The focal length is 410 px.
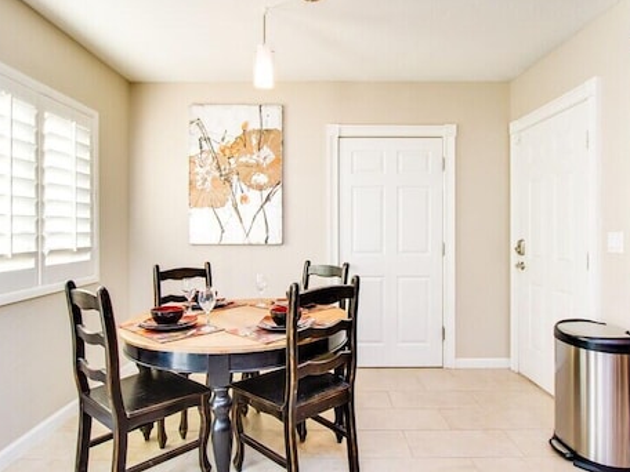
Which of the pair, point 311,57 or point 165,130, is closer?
point 311,57

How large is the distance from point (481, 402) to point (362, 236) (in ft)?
5.06

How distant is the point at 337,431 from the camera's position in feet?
6.92

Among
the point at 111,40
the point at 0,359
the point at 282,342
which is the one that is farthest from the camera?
the point at 111,40

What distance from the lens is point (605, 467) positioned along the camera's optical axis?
1991 mm

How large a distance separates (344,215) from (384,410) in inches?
62.1

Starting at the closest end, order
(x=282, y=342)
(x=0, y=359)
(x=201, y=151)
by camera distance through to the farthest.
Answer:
(x=282, y=342) → (x=0, y=359) → (x=201, y=151)

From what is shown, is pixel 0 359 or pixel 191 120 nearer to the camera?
pixel 0 359

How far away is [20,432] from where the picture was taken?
7.39 feet

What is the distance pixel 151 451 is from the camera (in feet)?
7.28

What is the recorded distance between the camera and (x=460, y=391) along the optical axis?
3.04 metres

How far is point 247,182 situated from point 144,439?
203 cm

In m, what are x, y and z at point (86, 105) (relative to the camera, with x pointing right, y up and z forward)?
(-1.61, 0.92, 2.91)

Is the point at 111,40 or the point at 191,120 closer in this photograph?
the point at 111,40

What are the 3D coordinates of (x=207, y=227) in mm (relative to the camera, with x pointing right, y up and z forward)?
(-912, 77, 3516)

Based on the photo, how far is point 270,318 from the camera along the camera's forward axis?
6.93 feet

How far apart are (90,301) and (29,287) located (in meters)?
0.94

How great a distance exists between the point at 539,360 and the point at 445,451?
1374 mm

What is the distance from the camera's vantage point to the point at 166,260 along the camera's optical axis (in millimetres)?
3560

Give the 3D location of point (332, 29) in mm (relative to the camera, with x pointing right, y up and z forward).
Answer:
(110, 1302, 2591)

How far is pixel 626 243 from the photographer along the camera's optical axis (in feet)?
7.35

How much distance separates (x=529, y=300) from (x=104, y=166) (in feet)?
11.5

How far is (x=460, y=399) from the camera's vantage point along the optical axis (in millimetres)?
2892
